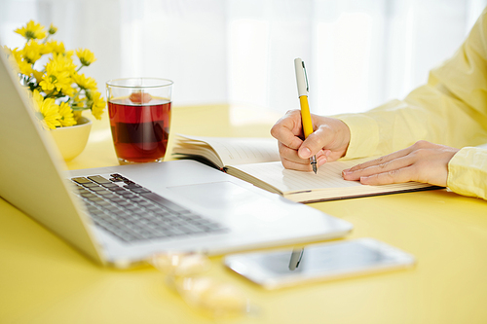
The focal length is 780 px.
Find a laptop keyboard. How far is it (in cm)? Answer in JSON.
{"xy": [137, 210], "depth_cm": 68.4}
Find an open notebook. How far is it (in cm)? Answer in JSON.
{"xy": [274, 173], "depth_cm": 84.6}
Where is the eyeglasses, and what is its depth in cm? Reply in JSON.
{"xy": [202, 285], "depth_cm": 55.6}
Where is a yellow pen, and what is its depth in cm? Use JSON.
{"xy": [304, 103], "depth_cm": 91.5}
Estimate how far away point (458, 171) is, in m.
0.80
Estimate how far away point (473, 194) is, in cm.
78.5
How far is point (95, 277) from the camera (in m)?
0.60
